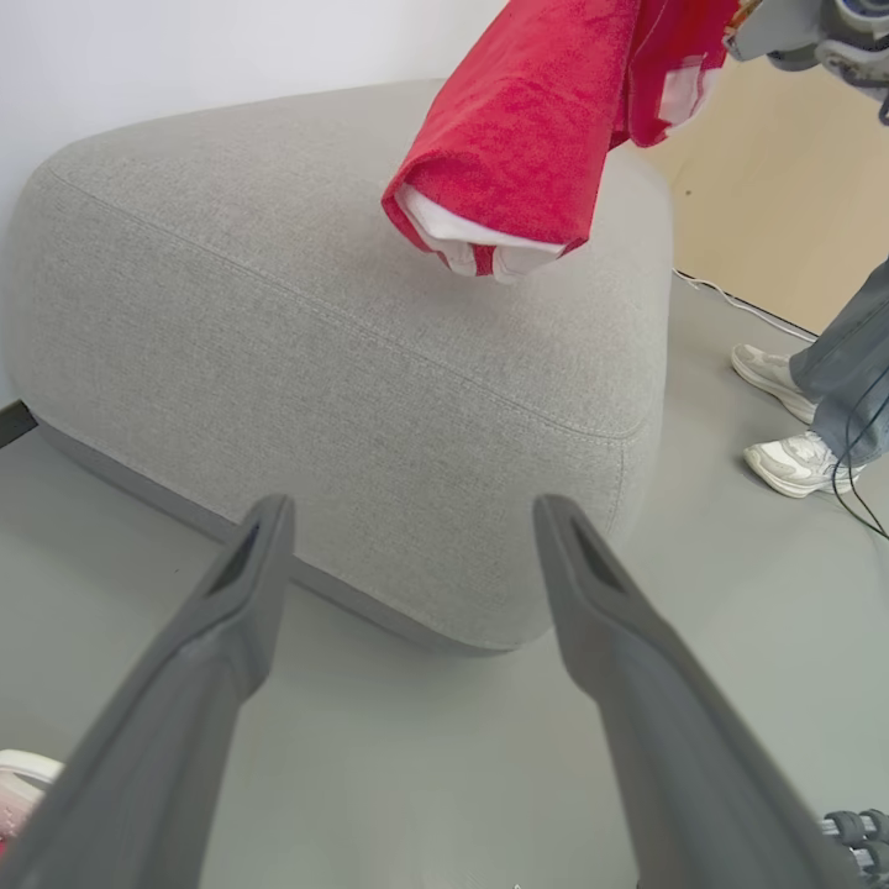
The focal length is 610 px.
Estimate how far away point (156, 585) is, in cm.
56.5
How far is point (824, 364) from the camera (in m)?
1.210
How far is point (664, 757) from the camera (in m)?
0.069
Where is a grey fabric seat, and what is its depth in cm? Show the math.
Pixel: (259, 353)
Edge pixels: (16, 210), (656, 445)
Apparent span = √((656 - 16)² + (445 - 210)²) = 682 px
Real span ≈ 51.8 cm
Depth = focal length × real span / apparent span = 610 × 51.8 / 682 = 46.3 cm
